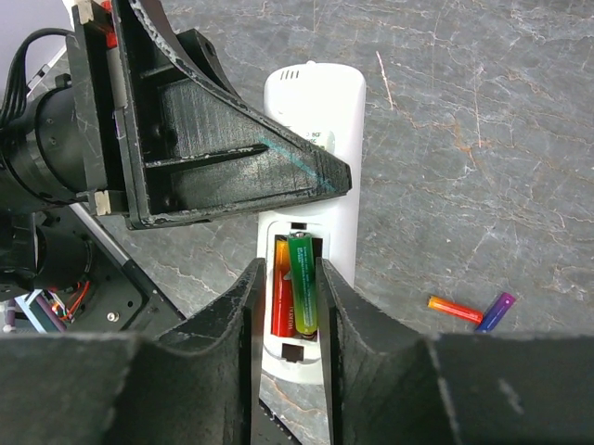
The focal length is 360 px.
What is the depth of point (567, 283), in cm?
29.2
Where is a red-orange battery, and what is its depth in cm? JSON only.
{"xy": [283, 314], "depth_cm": 15.7}
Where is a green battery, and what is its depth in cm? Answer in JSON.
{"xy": [302, 263], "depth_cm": 14.9}
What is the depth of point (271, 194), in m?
0.15
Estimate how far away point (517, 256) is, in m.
0.30
